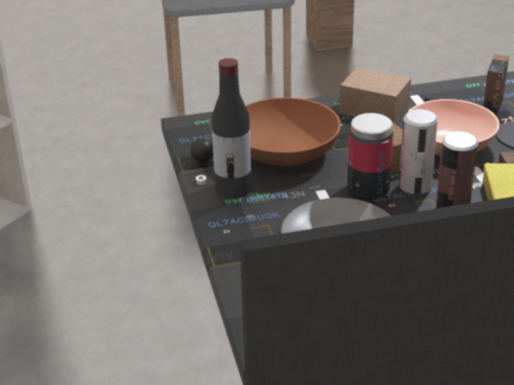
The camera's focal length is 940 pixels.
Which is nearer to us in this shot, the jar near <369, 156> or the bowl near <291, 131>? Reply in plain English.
In the comparison between the jar near <369, 156> and the bowl near <291, 131>, the closer to the camera is the jar.

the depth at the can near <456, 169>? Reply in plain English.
In camera coordinates, the can near <456, 169> has a depth of 1.41 metres.

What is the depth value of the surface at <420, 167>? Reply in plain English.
The surface at <420, 167> appears at a camera distance of 1.49 metres.

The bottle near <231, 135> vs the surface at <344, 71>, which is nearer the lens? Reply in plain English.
Comparing how far the bottle near <231, 135> and the surface at <344, 71> are from the camera, the nearer is the bottle near <231, 135>.

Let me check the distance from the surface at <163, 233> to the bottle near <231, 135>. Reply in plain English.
A string stretched from the surface at <163, 233> to the bottle near <231, 135> would measure 1.38 metres.

